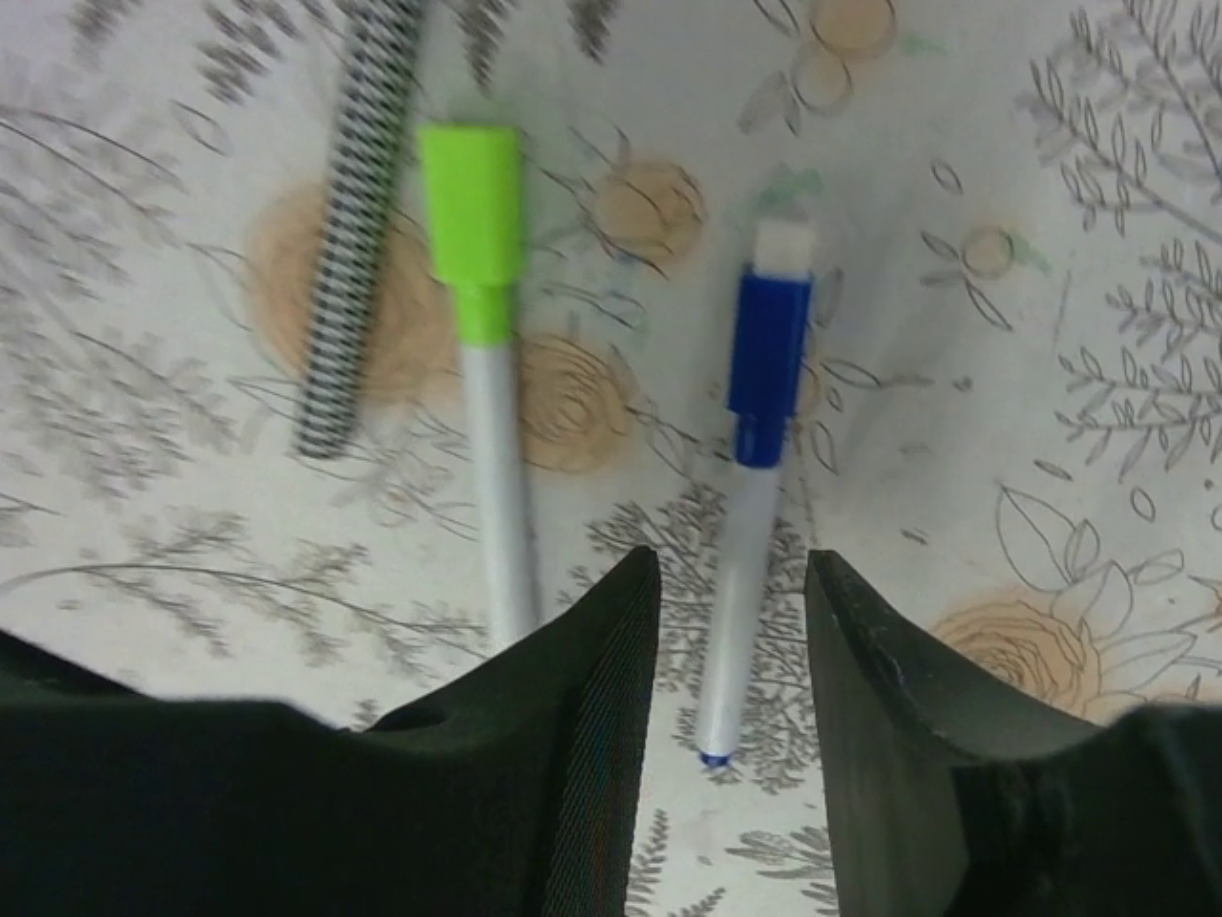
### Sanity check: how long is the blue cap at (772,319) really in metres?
0.033 m.

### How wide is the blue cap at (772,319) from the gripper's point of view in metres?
0.011 m.

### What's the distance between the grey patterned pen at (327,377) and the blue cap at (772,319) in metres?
0.082 m.

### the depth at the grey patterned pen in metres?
0.149 m.

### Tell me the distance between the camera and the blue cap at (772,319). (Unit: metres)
0.132 m.

